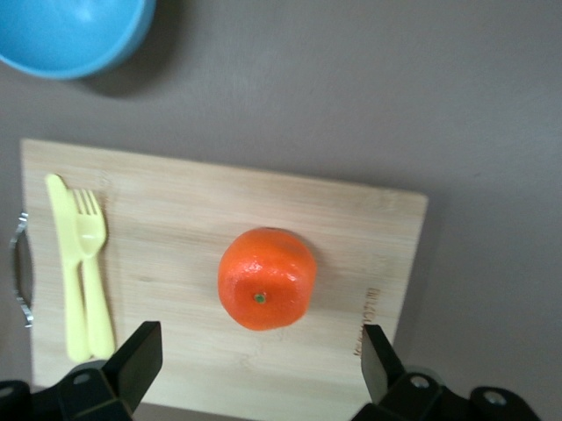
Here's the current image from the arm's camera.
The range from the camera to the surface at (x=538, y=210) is 283 millimetres.
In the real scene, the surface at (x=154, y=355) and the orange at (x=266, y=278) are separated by 99 millimetres, point to point.
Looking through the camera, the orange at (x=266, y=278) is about 232 millimetres away.
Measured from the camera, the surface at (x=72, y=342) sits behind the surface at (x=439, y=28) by 53 millimetres.
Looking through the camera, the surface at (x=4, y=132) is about 285 millimetres away.
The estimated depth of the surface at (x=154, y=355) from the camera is 145 millimetres.
